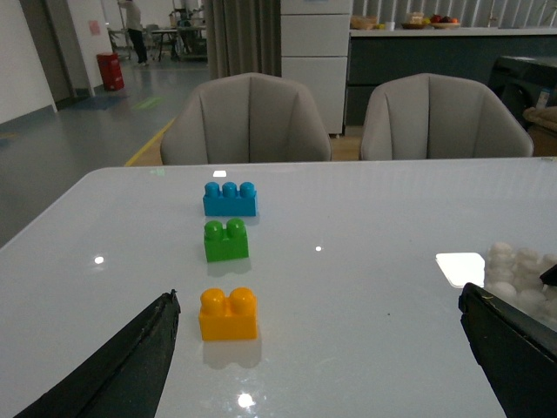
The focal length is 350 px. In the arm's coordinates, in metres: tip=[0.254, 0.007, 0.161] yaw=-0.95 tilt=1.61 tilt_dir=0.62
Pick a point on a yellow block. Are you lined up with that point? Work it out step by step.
Yellow block: at (229, 313)
Going straight down, the gripper lands: below the picture
Error right in the picture ≈ -0.055 m
Error up in the picture ≈ 0.204 m
Picture right, in the arm's axes = (cos(yaw), sin(yaw)) = (cos(-0.95), sin(-0.95)) = (0.582, -0.813)
Picture up, in the arm's axes = (-sin(yaw), cos(yaw)) = (0.813, 0.582)
Move = error right * picture right + error up * picture up = -0.055 * (0.582, -0.813) + 0.204 * (0.813, 0.582) = (0.134, 0.163) m
Goal = tip + move = (0.254, 0.007) + (0.134, 0.163) = (0.388, 0.170) m
Distance to move = sqrt(0.134^2 + 0.163^2) = 0.211 m
Lined up (within 0.02 m)? 0.211 >= 0.02, so no
